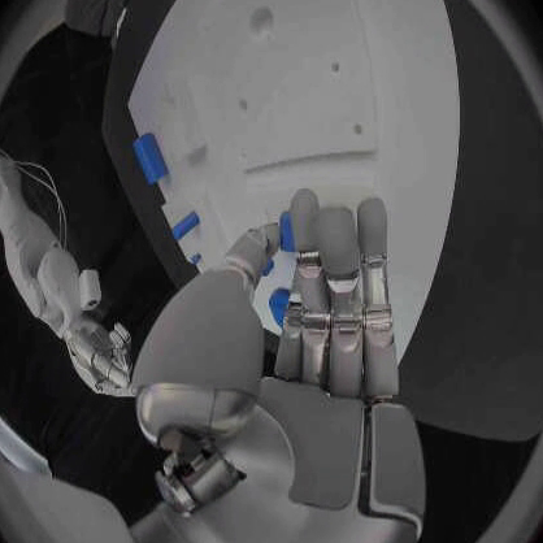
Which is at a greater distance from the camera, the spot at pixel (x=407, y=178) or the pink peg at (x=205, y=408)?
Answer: I'd need a view that shows the pink peg, and this one doesn't.
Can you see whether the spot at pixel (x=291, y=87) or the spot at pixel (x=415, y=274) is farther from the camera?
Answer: The spot at pixel (x=415, y=274), I'd say.
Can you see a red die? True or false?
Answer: False
